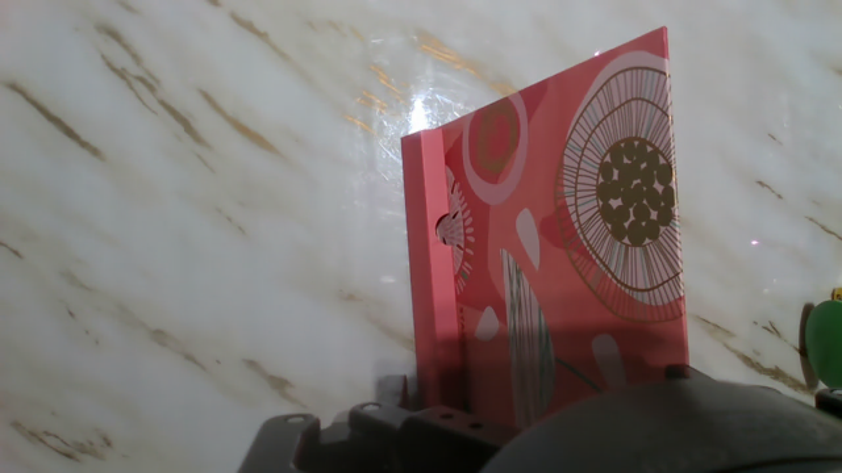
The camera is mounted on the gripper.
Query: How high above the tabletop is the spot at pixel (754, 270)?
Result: 0.0 centimetres
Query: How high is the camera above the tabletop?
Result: 42.7 centimetres
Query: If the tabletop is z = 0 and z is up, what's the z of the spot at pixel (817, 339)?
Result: 1.7 centimetres
